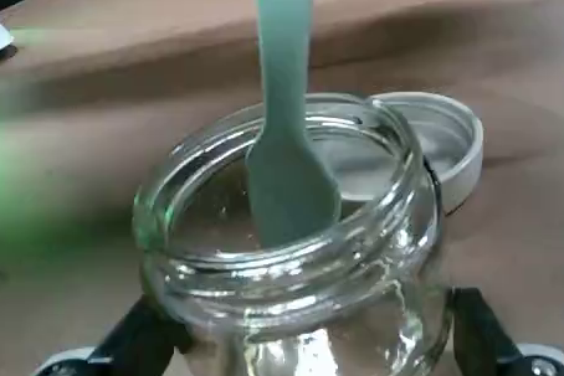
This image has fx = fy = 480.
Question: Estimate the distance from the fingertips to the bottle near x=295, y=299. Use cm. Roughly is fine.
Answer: 5 centimetres

